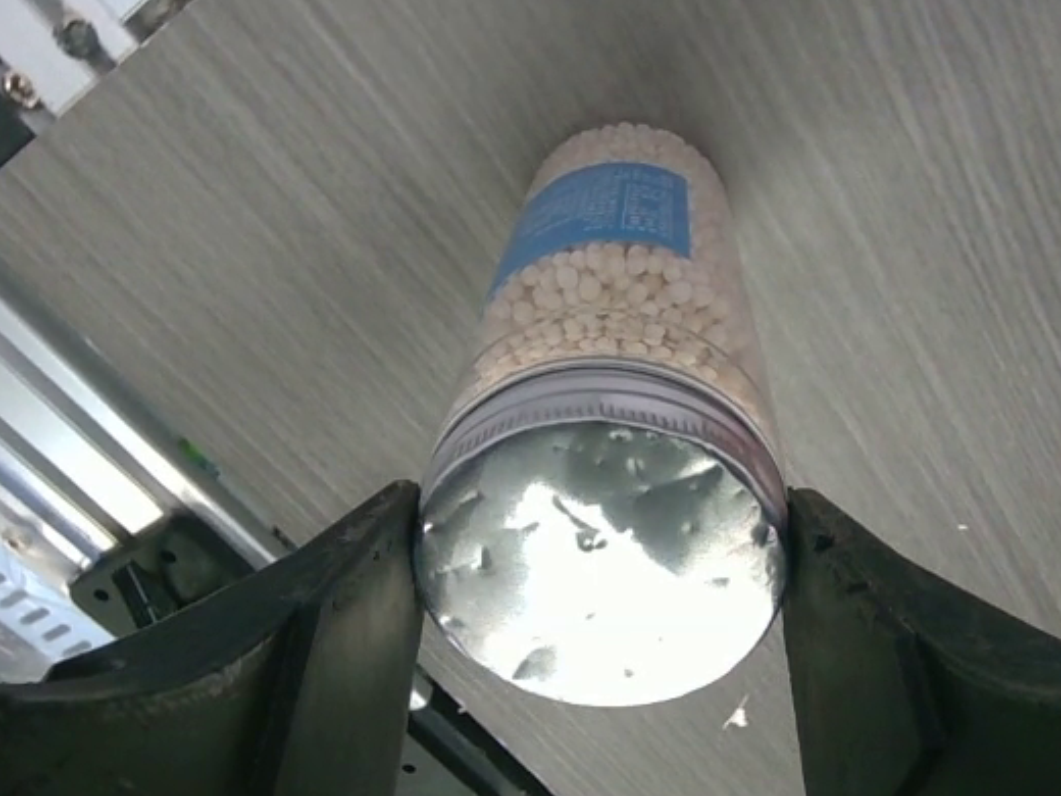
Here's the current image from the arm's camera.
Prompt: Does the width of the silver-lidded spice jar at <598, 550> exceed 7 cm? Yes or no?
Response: no

